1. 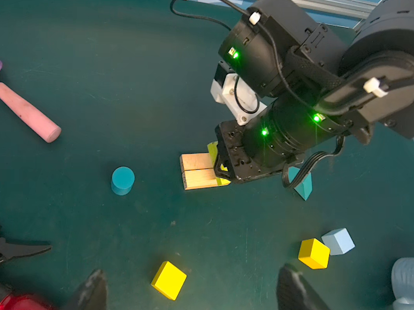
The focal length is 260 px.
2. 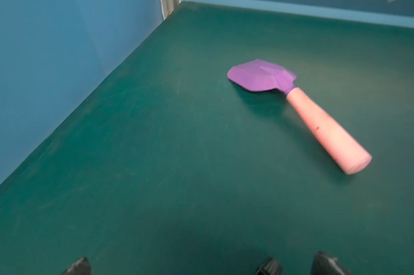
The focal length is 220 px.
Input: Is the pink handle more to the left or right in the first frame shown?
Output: Left
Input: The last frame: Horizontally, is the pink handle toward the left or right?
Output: Right
